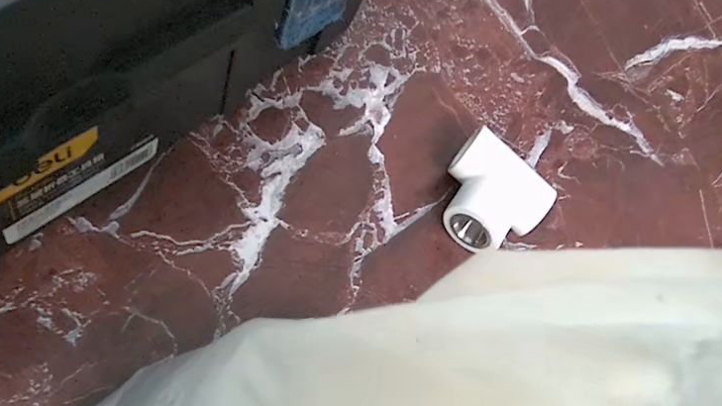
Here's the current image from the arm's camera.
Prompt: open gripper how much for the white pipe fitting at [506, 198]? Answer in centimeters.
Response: Looks like 6.0 centimeters.

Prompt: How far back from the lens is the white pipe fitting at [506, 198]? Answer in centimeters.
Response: About 39.6 centimeters from the camera.

